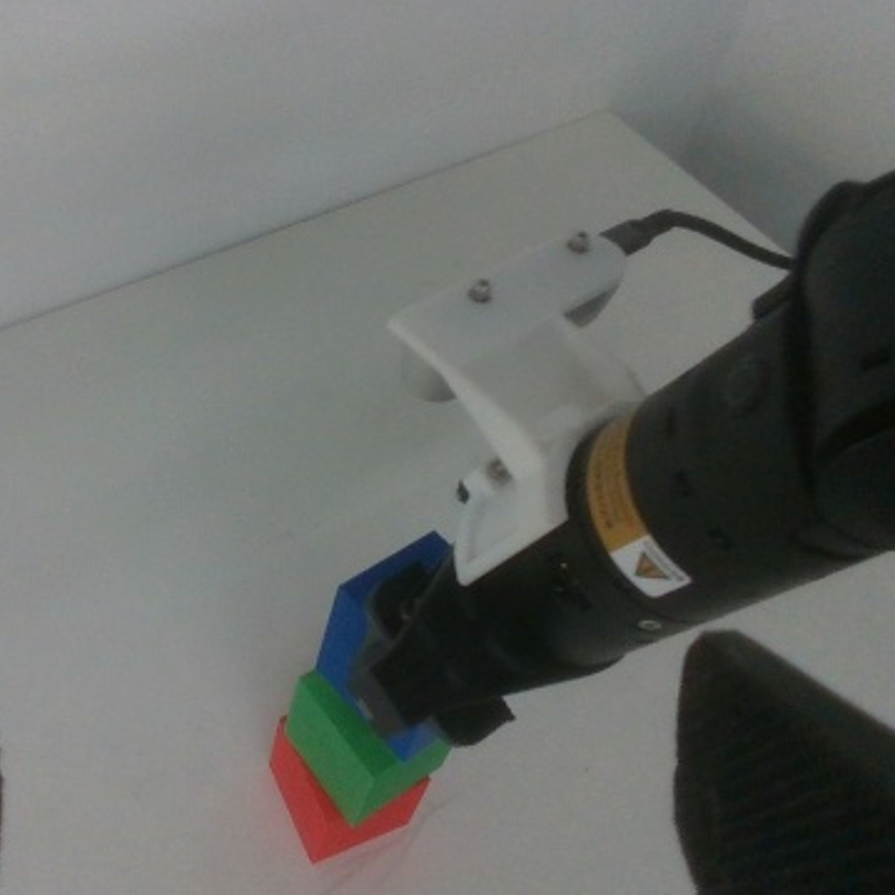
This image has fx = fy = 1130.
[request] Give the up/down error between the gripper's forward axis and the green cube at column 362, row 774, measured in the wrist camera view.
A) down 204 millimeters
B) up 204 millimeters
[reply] A) down 204 millimeters
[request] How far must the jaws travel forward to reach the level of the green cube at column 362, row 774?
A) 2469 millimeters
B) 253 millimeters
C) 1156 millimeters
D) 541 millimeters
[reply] B) 253 millimeters
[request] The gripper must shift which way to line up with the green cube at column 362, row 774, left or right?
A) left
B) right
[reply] B) right
